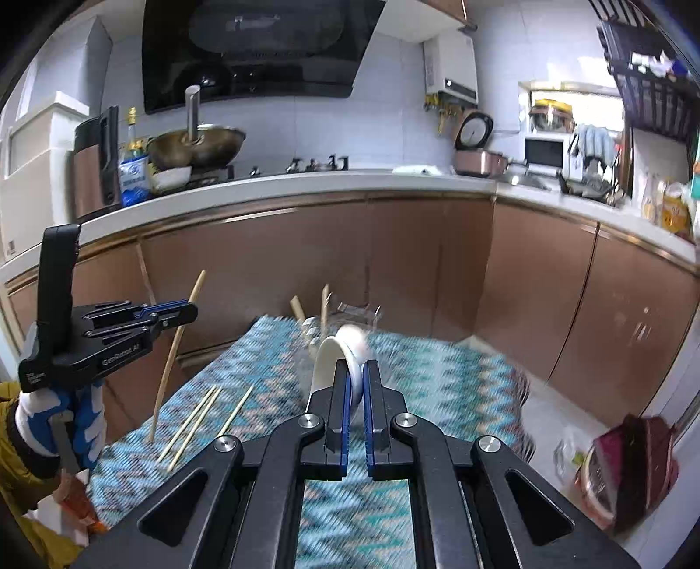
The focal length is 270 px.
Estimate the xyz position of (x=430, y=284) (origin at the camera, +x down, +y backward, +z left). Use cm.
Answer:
(-4.9, -92.5, -26.1)

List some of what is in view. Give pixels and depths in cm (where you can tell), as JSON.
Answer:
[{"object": "white spoon", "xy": [333, 355]}, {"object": "wire utensil holder", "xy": [346, 320]}, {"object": "zigzag cloth", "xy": [438, 377], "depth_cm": 46.0}]

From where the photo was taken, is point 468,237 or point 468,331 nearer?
point 468,237

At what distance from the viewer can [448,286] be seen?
980 millimetres

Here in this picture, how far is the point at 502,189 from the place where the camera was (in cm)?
88.1

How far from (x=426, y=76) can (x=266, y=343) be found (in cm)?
157.3

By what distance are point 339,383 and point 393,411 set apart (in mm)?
25

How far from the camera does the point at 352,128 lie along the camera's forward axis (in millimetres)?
1106

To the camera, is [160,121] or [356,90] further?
[356,90]

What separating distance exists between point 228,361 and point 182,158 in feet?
1.812

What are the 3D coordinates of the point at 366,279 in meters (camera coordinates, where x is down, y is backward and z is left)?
(-0.055, -0.777, -0.029)

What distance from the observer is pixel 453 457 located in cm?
6.1

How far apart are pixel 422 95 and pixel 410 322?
1267mm

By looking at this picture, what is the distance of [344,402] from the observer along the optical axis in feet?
0.292

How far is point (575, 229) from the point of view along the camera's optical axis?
660mm

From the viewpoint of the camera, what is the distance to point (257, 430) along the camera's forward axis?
358mm

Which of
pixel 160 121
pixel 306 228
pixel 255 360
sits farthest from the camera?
pixel 160 121

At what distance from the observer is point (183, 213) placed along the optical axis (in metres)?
0.466
